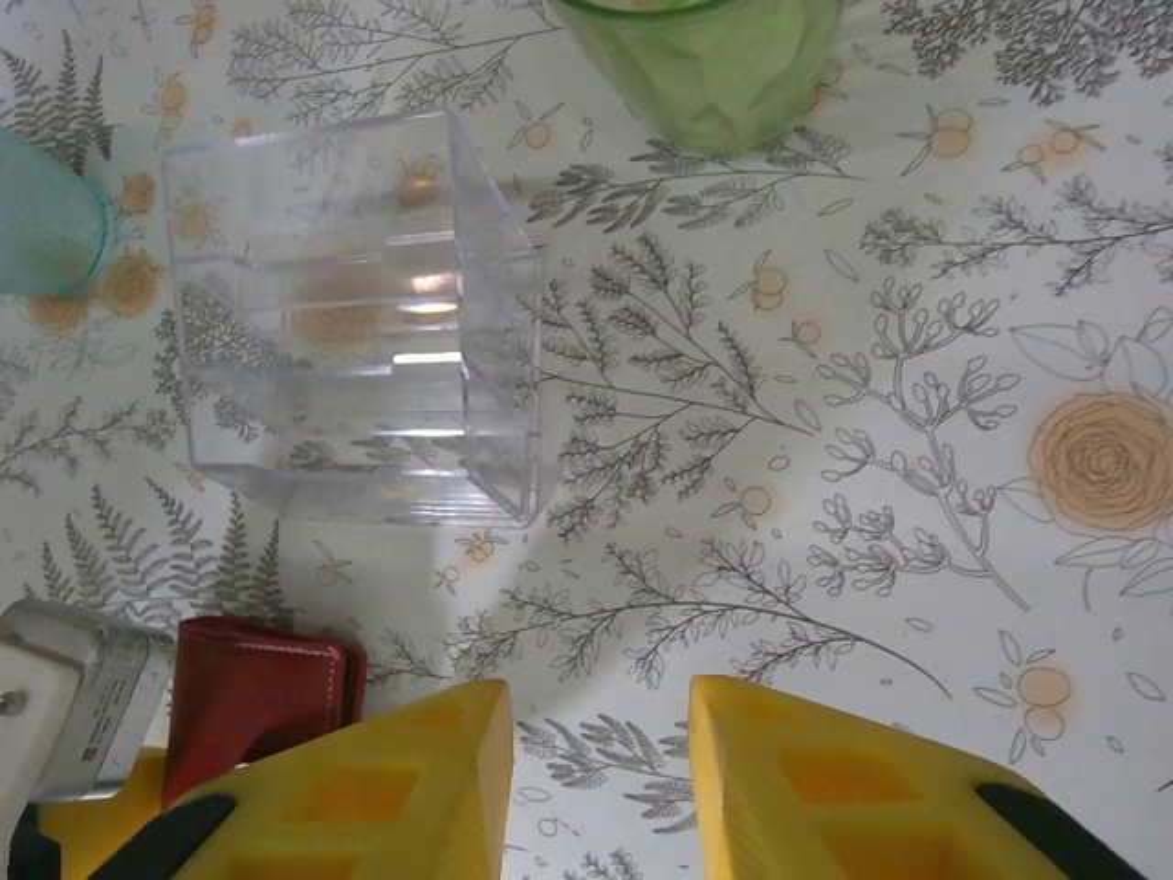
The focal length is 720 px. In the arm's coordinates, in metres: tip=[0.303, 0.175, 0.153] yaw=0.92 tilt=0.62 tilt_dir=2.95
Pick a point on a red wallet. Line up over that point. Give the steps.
Red wallet: pixel (263, 688)
Where the gripper would land: (731, 597)
Error right in the picture ≈ -0.155 m
Error up in the picture ≈ -0.030 m
Picture right, in the arm's axes = (cos(yaw), sin(yaw)) = (cos(0.92), sin(0.92)) = (0.606, 0.796)
Picture up, in the arm's axes = (-sin(yaw), cos(yaw)) = (-0.796, 0.606)
Move = error right × picture right + error up × picture up = -0.155 × (0.606, 0.796) + (-0.030) × (-0.796, 0.606) = (-0.070, -0.142) m
New position = tip + move = (0.303, 0.175) + (-0.070, -0.142) = (0.233, 0.033) m
Length of the move = √((-0.070)² + (-0.142)²) = 0.158 m
Lined up before the move (within 0.02 m)? 0.158 ≥ 0.02, so no
